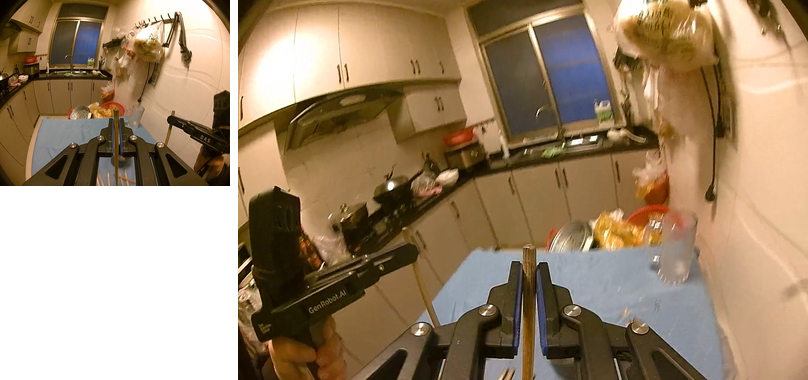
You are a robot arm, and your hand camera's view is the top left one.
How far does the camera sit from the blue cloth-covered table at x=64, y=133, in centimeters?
Close to 41.1 cm.

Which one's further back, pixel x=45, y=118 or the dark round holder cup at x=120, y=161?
Pixel x=45, y=118 is more distant.

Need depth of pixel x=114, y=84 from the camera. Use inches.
Approximately 55.0 in.

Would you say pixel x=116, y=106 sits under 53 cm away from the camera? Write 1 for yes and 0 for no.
0

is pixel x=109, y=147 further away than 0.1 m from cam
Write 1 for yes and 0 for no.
0

